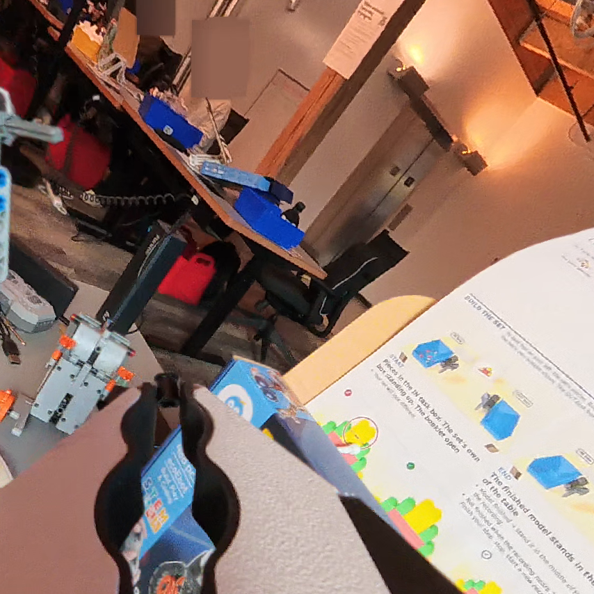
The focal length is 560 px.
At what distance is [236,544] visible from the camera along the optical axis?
0.079m

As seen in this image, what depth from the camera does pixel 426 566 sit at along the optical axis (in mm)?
80

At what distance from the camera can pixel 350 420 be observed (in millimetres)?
509

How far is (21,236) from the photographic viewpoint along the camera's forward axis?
271.3 cm

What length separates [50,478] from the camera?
0.088 m

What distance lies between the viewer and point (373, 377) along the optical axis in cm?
52.4

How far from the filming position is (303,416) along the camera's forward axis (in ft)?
1.433

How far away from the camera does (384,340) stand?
21.39 inches
